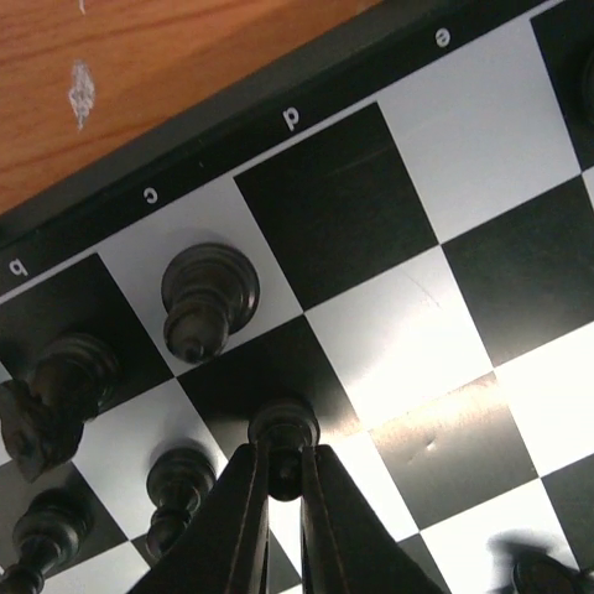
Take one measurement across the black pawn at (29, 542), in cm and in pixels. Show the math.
Physical size ≈ 1.3 cm
Opposite edges: (13, 530), (60, 566)
Apparent size = √((60 − 13)² + (566 − 530)²) = 59 px
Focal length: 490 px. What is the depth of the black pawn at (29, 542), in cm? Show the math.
Depth = focal length × physical size ÷ apparent size = 490 × 1.3 ÷ 59 = 10.8 cm
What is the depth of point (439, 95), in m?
0.093
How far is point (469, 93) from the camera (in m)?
0.093
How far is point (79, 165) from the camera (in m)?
0.110
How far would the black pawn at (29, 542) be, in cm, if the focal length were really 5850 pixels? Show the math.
Depth = focal length × physical size ÷ apparent size = 5850 × 1.3 ÷ 59 = 128.9 cm
